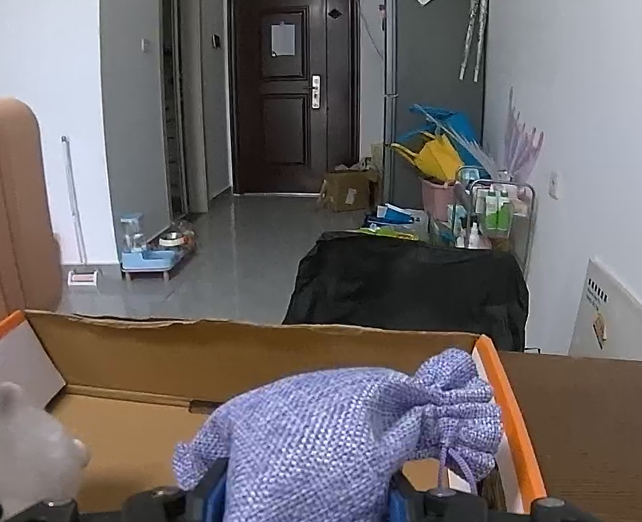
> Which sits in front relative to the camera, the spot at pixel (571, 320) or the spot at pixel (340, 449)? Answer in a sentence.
The spot at pixel (340, 449) is closer to the camera.
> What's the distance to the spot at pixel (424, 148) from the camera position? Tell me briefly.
Around 2.44 m.
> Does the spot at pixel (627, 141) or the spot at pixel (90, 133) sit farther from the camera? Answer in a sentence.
I'd go with the spot at pixel (90, 133).
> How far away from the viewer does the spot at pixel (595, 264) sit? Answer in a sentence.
The camera is 1.17 m from the spot at pixel (595, 264).
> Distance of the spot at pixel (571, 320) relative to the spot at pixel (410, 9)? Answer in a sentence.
It's about 1.96 m.
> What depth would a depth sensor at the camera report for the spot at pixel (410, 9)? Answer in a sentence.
It's roughly 2.49 m from the lens.
